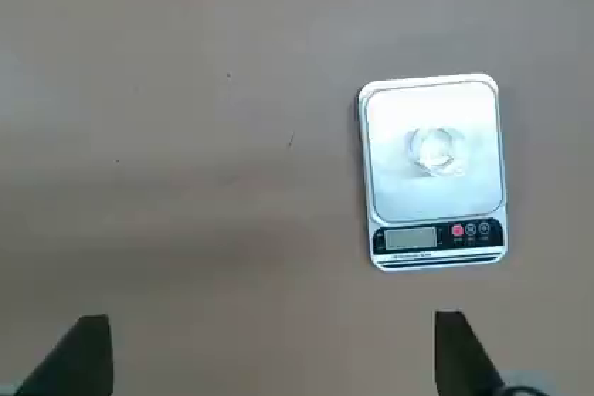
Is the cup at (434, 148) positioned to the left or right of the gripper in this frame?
Right.

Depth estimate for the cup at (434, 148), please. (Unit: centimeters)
About 56.9 cm.

